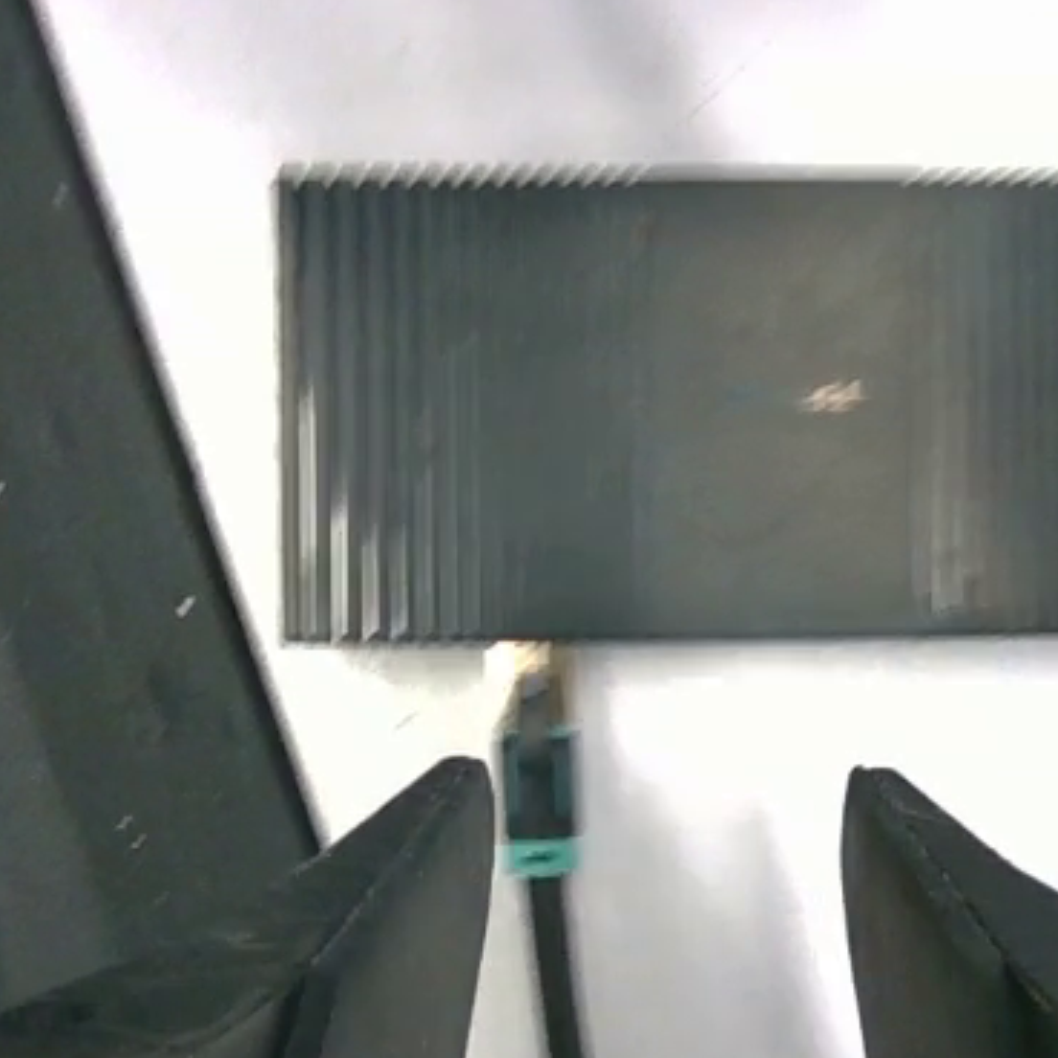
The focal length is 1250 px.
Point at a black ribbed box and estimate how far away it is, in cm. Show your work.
Position in the image: (694, 406)
Edges: (769, 180), (774, 637)
Apparent size = sqrt((774 - 769)^2 + (637 - 180)^2) = 457 px
Actual size: about 6.3 cm
Distance from the camera = focal length * actual size / apparent size = 1250 * 6.3 / 457 = 17.2 cm
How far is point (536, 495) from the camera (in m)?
0.172
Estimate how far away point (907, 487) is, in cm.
17.4
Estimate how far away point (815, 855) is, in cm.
20.0
